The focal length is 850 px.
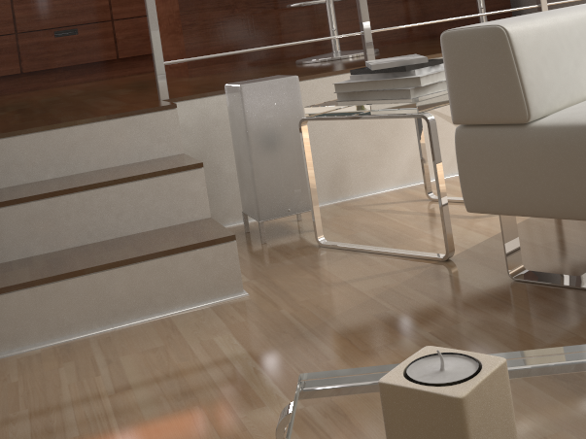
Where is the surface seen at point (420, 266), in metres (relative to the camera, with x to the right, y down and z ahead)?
(0.31, 0.11, 2.18)

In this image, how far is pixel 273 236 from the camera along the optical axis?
2688mm

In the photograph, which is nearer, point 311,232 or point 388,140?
point 311,232

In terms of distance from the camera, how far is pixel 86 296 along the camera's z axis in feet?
6.68

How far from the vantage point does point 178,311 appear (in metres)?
2.11

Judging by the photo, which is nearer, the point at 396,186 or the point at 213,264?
the point at 213,264

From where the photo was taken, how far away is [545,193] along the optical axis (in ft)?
5.53

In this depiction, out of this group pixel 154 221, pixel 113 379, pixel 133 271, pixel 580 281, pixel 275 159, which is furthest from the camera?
pixel 275 159

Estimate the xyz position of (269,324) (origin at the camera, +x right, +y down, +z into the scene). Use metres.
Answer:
(-0.05, 0.22, 1.94)

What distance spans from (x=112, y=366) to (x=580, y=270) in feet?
3.39

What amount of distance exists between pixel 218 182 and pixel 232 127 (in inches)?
10.0

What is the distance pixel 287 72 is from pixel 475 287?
156 cm

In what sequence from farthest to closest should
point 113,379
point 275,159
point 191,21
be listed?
1. point 191,21
2. point 275,159
3. point 113,379

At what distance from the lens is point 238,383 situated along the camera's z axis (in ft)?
5.46

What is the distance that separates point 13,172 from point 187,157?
0.48 m

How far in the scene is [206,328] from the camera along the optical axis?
1974 mm

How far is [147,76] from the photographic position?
505 cm

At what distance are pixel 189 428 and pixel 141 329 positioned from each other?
0.55 metres

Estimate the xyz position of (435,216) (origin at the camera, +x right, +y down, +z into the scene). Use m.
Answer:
(0.43, -0.01, 2.63)

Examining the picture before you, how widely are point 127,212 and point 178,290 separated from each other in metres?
0.30

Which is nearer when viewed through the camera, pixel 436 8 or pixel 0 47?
pixel 436 8

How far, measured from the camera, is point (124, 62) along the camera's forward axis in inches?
221

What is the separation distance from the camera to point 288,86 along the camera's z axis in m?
2.56
